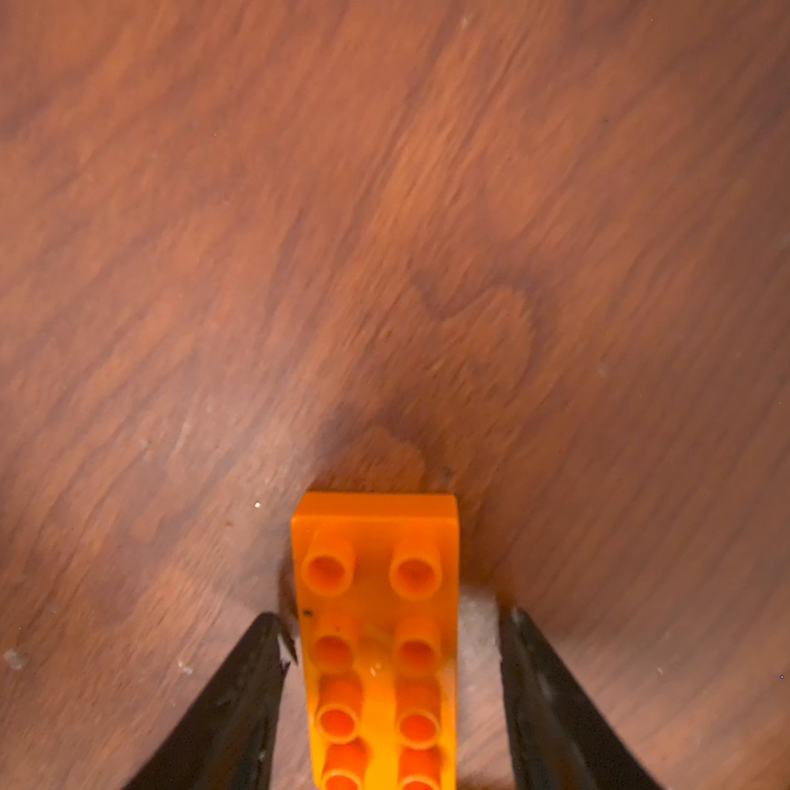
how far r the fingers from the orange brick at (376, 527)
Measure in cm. Roughly 3.2 cm.
